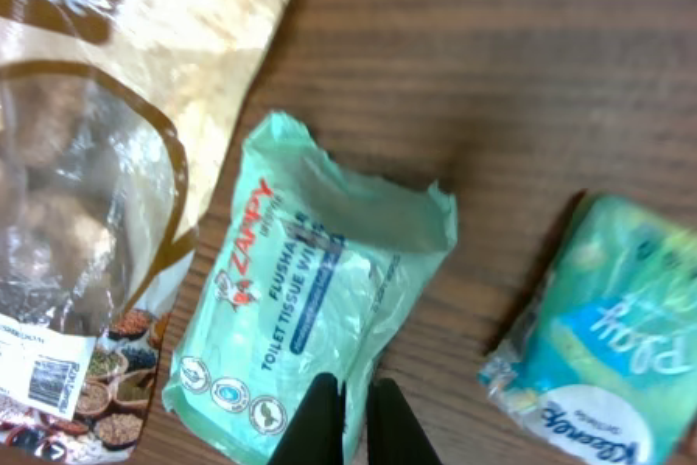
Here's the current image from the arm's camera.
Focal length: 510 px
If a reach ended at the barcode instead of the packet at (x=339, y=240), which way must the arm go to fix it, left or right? Right.
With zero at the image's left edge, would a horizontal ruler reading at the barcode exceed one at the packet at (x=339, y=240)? No.
